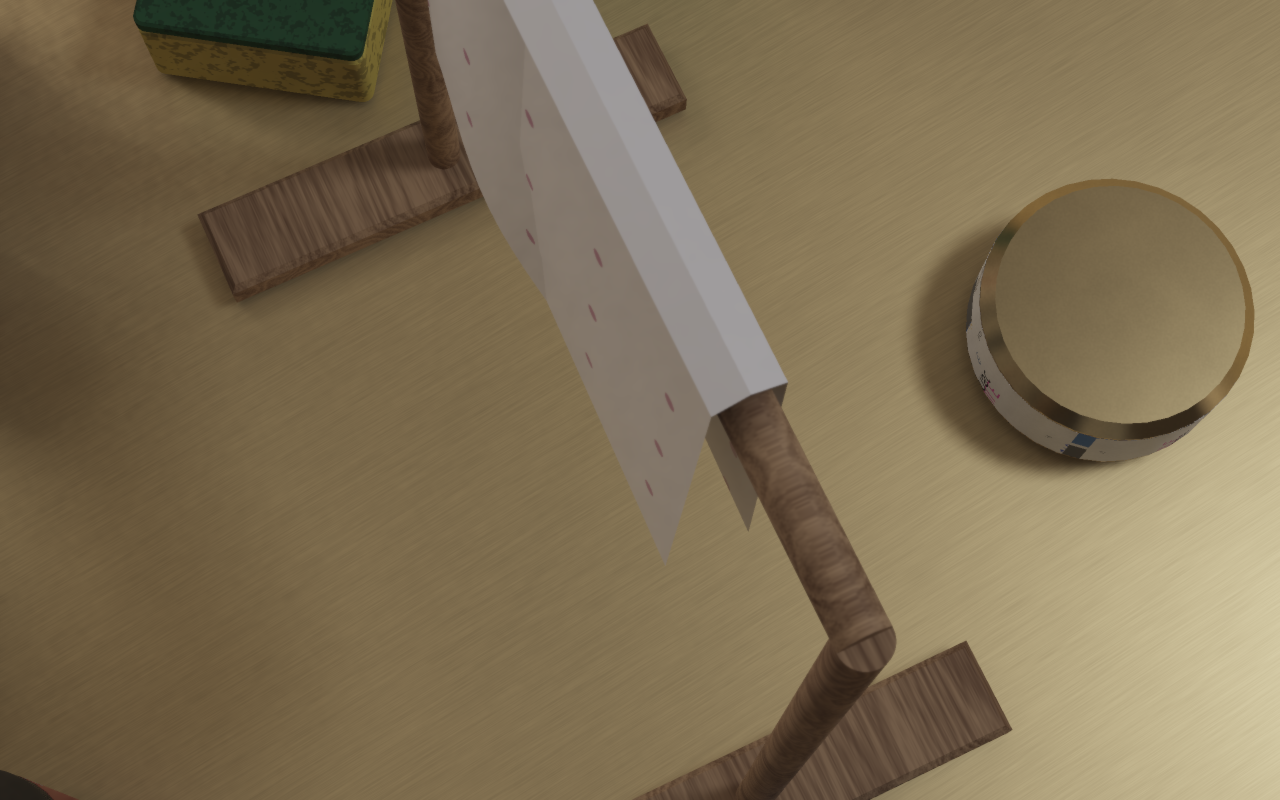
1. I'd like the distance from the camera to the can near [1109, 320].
26 in
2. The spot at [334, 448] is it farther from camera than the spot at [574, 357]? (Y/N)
Y
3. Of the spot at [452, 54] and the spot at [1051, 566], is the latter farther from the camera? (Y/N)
Y
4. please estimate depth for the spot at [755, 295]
27 in
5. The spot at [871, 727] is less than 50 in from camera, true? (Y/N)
Y
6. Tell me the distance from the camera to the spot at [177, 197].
27 in
